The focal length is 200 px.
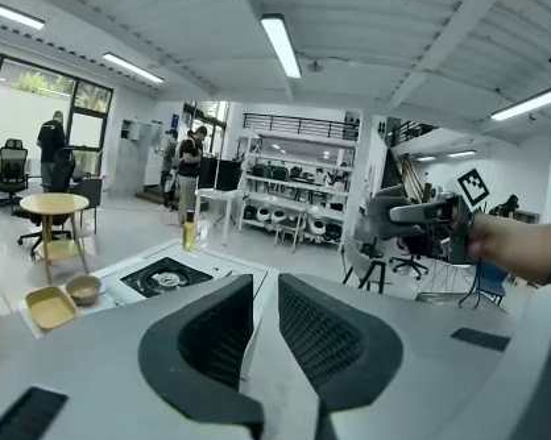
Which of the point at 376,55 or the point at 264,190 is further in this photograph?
the point at 264,190

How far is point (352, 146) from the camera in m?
3.848

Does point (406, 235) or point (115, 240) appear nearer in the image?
point (406, 235)

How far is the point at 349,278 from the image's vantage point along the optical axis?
8.531 feet

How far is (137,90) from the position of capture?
3.667 m

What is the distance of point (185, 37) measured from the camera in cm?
195.4

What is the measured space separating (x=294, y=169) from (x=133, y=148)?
3990 millimetres

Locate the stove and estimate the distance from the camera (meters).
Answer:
(166, 275), 0.666 meters

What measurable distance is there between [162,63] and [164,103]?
2509 mm

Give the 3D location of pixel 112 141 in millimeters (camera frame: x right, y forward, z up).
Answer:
(-3869, 3612, 1696)

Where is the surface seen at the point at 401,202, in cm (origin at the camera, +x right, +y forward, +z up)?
(20.5, 29.7, 2.2)

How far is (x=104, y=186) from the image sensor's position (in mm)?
3712

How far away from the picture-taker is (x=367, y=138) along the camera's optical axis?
364.4cm

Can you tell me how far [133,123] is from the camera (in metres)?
3.740

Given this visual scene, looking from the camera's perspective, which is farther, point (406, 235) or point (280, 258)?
point (280, 258)

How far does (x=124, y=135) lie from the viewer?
365.7 centimetres

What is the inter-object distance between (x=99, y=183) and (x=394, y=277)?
14.856ft

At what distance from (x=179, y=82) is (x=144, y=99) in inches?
50.29
